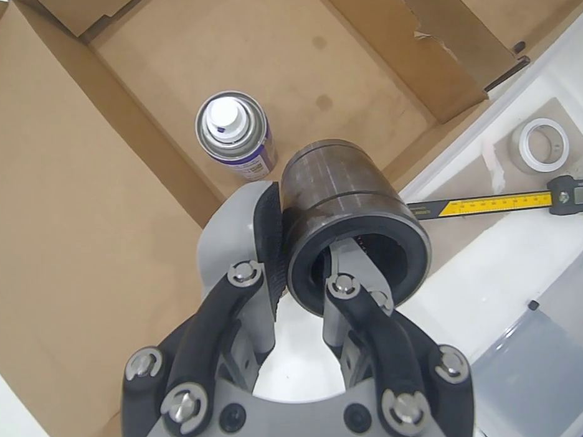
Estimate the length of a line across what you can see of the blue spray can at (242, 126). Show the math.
Actual size ≈ 4.4 cm
Endpoints: (221, 164), (257, 102)
Size in the image = √((257 - 221)² + (164 - 102)²) = 72 px
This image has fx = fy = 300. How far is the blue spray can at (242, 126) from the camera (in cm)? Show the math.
Distance from the camera = focal length · actual size / size in the image = 300 · 4.4 / 72 = 18.3 cm
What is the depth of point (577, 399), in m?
0.183
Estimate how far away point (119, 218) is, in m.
0.219
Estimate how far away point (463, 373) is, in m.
0.070
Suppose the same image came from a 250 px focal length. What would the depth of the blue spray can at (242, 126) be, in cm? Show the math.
Distance from the camera = focal length · actual size / size in the image = 250 · 4.4 / 72 = 15.3 cm
